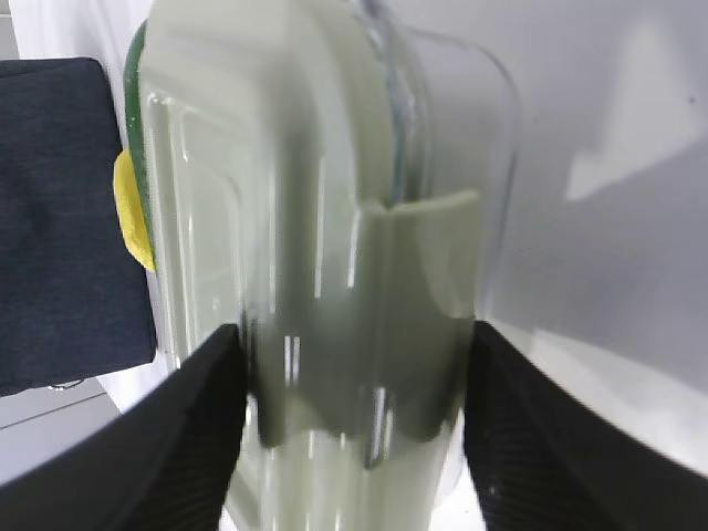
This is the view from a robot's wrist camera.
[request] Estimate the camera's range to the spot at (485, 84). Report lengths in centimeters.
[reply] 12.4 cm
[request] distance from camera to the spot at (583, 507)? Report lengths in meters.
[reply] 0.061 m
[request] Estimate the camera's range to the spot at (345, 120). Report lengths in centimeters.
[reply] 8.9 cm
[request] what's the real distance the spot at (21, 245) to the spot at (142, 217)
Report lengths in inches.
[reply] 6.7 in
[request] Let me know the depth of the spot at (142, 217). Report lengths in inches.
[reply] 9.8 in
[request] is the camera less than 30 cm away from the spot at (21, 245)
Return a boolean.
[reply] false
